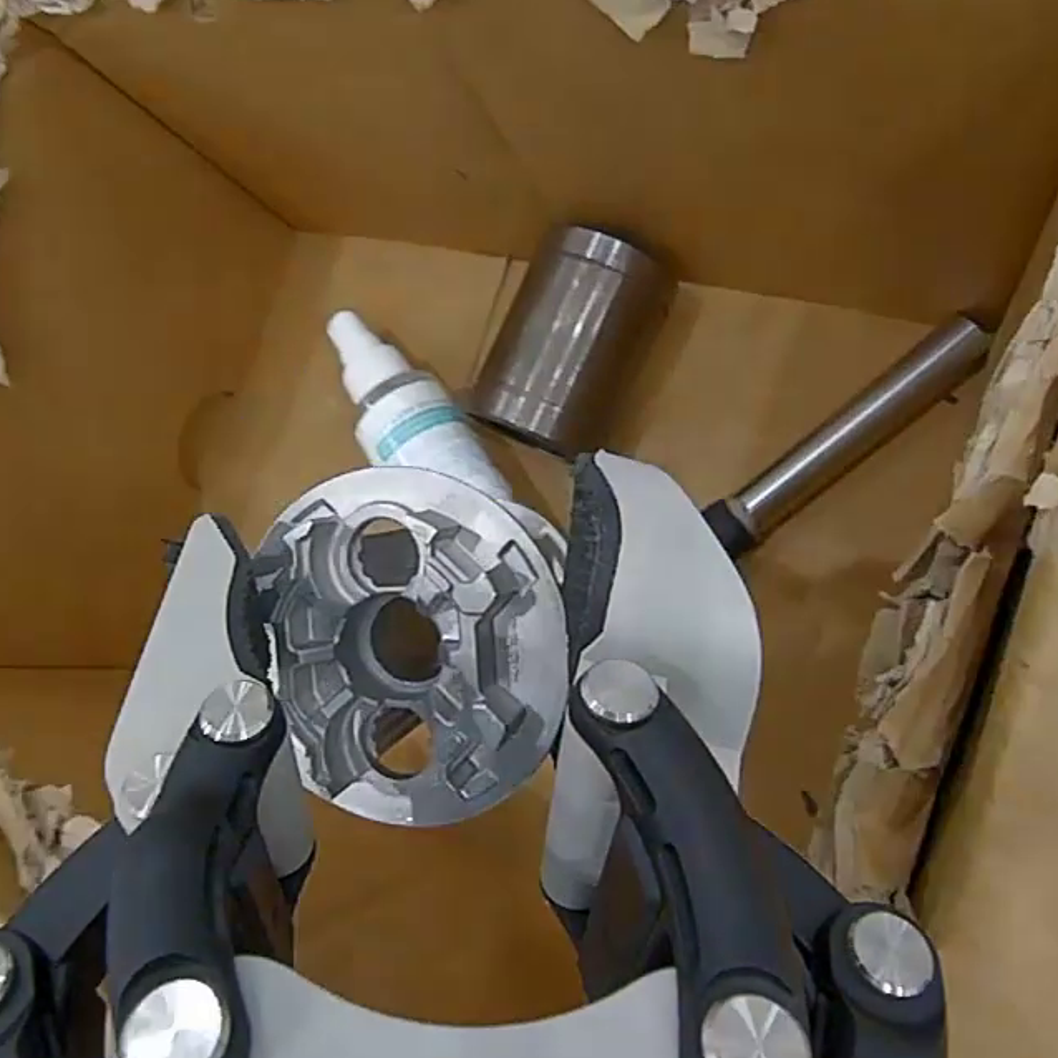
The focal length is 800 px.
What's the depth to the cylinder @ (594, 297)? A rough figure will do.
It's 262 mm away.
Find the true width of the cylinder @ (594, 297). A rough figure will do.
46 mm or so.
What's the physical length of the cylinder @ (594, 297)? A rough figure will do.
Roughly 74 mm at its longest.
